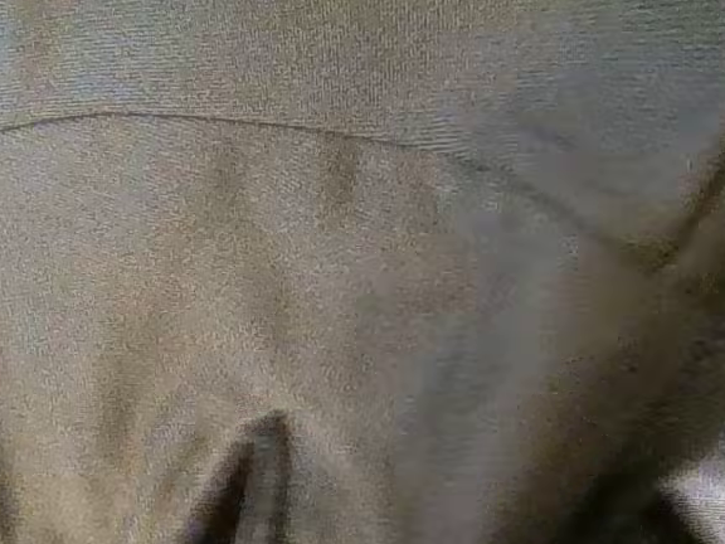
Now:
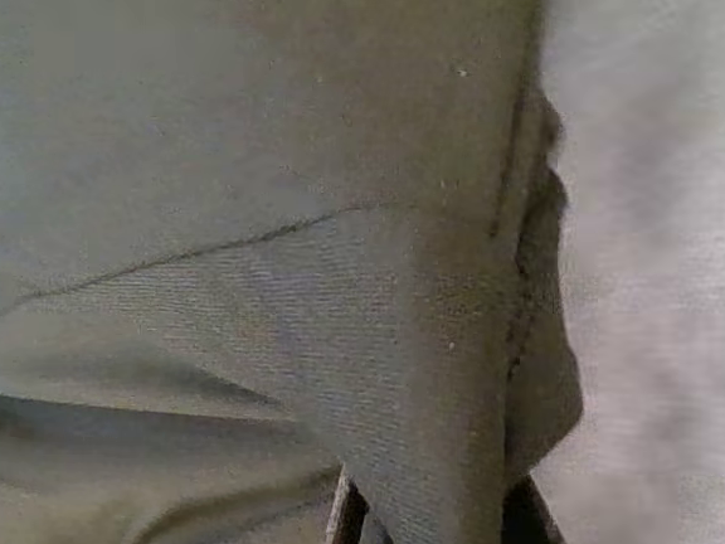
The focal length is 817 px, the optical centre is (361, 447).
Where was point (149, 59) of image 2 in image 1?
out of view
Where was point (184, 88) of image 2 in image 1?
out of view
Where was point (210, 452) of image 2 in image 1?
out of view
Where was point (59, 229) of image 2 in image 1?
out of view
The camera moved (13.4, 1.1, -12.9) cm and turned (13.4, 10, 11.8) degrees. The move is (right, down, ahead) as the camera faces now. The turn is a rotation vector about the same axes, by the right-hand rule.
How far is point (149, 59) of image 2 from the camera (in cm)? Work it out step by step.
In image 1: out of view, so can't triangulate
Estimated depth ≈ 15.3 cm
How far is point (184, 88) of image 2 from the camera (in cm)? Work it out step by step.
In image 1: out of view, so can't triangulate
Estimated depth ≈ 15.1 cm
